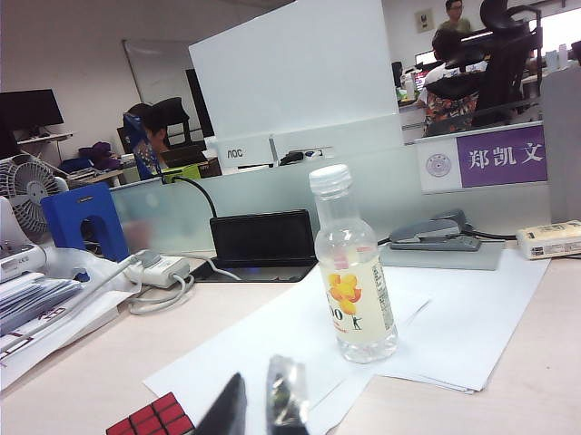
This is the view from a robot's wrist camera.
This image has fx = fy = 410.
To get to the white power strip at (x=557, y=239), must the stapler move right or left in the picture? right
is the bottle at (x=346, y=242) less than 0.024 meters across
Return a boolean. False
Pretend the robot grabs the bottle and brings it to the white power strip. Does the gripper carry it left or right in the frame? right
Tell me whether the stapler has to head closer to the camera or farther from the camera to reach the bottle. closer
